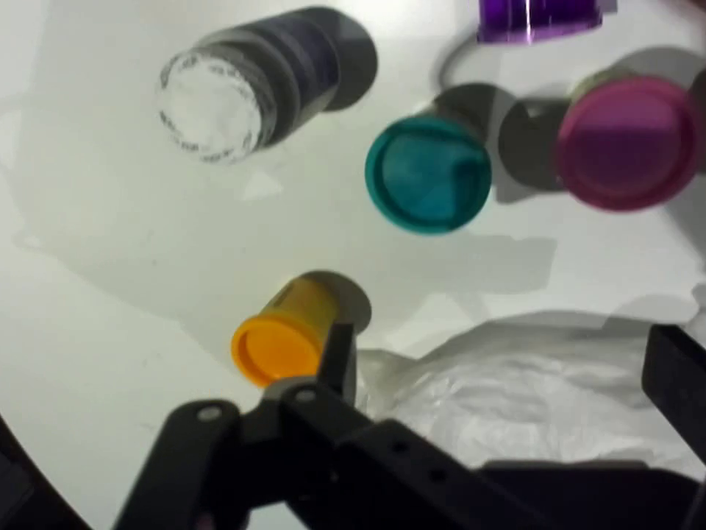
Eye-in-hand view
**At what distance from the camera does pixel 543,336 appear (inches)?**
11.6 inches

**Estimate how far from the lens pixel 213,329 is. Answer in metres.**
0.371 metres

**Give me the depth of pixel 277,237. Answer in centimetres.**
31.7 centimetres

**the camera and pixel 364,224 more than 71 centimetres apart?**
No

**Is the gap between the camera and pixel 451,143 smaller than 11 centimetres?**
No

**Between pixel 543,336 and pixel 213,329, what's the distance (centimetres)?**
21.4 centimetres

